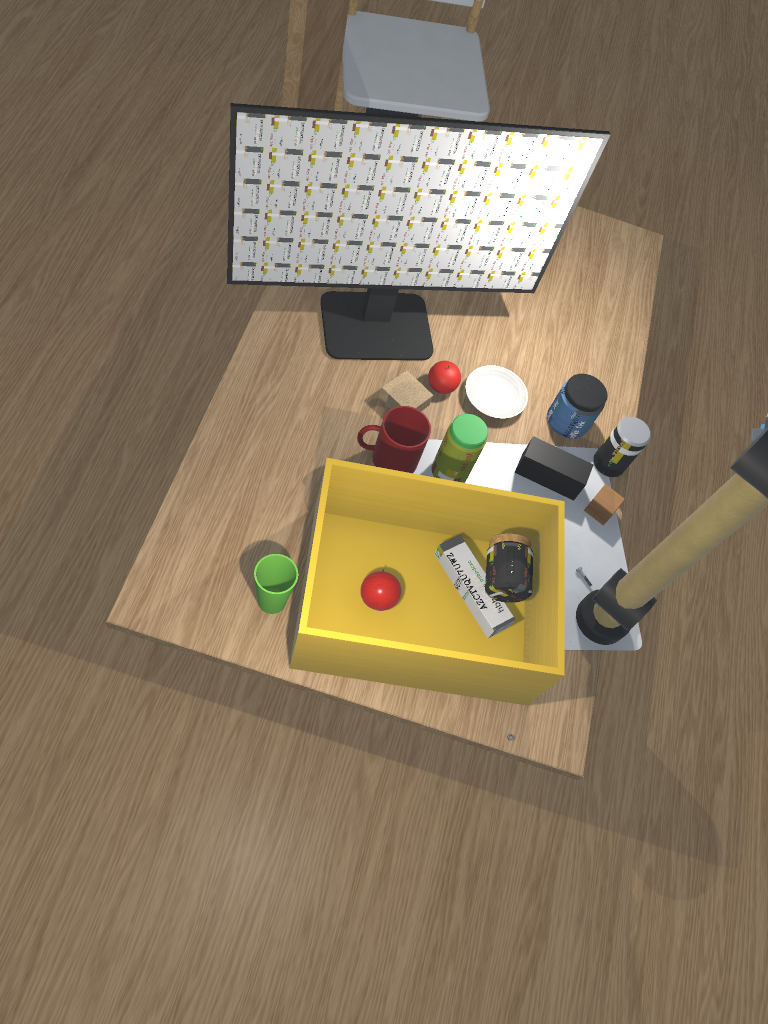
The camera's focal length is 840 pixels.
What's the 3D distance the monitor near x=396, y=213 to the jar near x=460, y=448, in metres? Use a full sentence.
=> A straight line from the monitor near x=396, y=213 to the jar near x=460, y=448 would be 0.42m long.
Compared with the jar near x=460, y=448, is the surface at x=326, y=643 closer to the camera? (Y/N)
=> Y
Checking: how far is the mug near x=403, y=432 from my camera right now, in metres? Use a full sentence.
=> The range from the camera to the mug near x=403, y=432 is 1.58m.
